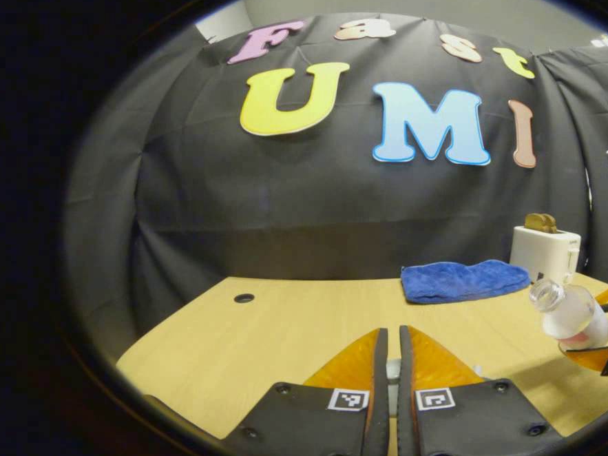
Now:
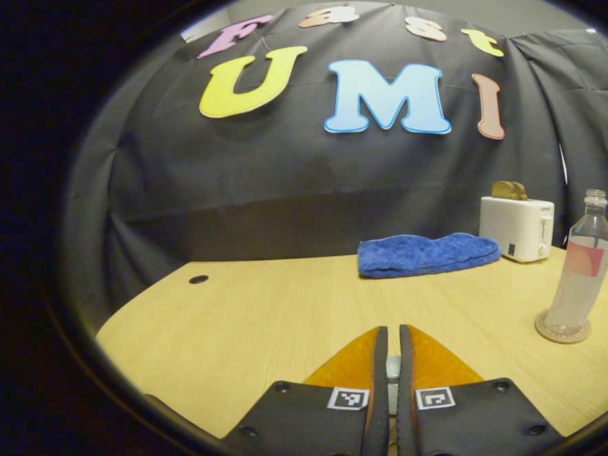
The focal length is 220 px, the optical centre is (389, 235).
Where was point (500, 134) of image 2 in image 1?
[532, 163]
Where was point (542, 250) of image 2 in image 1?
[567, 278]
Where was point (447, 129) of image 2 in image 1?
[487, 160]
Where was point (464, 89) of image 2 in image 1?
[501, 117]
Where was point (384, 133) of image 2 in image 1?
[429, 164]
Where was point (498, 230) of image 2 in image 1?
[529, 260]
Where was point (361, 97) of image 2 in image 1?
[407, 125]
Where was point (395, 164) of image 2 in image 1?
[439, 195]
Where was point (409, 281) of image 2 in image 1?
[452, 307]
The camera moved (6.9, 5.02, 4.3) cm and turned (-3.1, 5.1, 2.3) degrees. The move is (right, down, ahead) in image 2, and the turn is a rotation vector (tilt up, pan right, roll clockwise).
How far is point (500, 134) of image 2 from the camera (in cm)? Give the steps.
Same point in image 1: (532, 163)
Lens distortion: too large to triangulate
Estimated depth ≈ 67.7 cm
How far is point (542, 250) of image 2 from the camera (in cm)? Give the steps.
Same point in image 1: (567, 278)
Lens distortion: too large to triangulate
Estimated depth ≈ 48.1 cm
